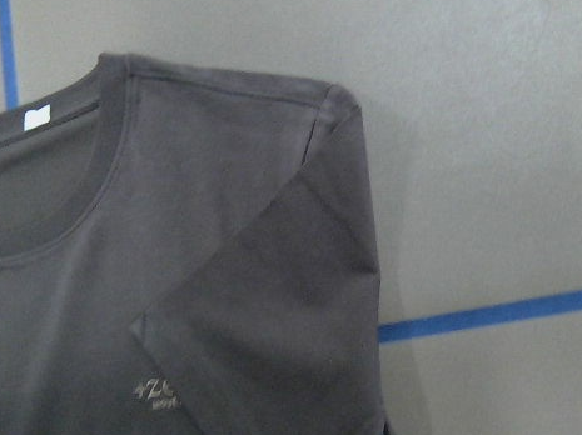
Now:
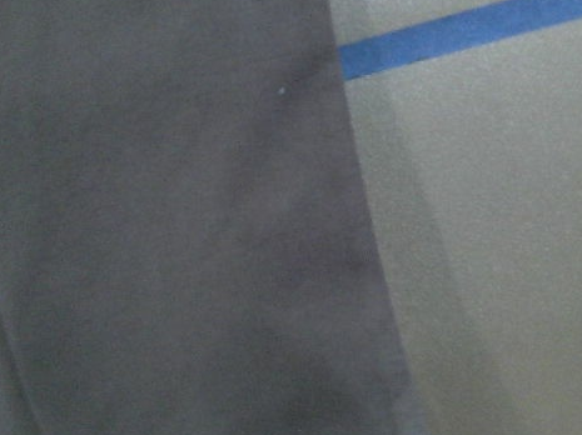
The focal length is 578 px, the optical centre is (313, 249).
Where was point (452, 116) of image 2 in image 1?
[476, 359]
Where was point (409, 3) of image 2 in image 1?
[455, 296]
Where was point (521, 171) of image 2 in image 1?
[512, 392]
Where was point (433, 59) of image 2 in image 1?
[467, 327]
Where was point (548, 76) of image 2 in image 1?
[527, 342]
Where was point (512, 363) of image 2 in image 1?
out of view
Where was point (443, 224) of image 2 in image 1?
[471, 416]
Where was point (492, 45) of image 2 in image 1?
[498, 323]
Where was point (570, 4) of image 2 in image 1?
[539, 305]
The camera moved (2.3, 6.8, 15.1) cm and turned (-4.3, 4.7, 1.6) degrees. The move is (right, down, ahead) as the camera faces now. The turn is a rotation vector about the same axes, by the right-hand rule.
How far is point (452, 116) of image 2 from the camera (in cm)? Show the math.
Match in image 1: (476, 359)
Lens distortion: small
Without the rotation = (476, 359) rotated by (4.3, -4.7, -1.6) degrees = (427, 309)
Parallax in y = 309 - 116 = 193 px
Pixels from centre = 309 - 249 = 60 px
Depth = (focal length · move down - pixels from centre · move ahead) / parallax = (578 · 6.8 - 60 · 15.1) / 193 = (3930.4 - 906) / 193 = 3024.4 / 193 = 15.7 cm
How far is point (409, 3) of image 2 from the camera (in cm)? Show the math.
Match in image 1: (455, 296)
Lens distortion: small
Without the rotation = (455, 296) rotated by (4.3, -4.7, -1.6) degrees = (406, 249)
Parallax in y = 249 - 3 = 246 px
Pixels from centre = 249 - 249 = 0 px
Depth = (focal length · move down - pixels from centre · move ahead) / parallax = (578 · 6.8 - 0 · 15.1) / 246 = (3930.4 - 0) / 246 = 3930.4 / 246 = 16.0 cm
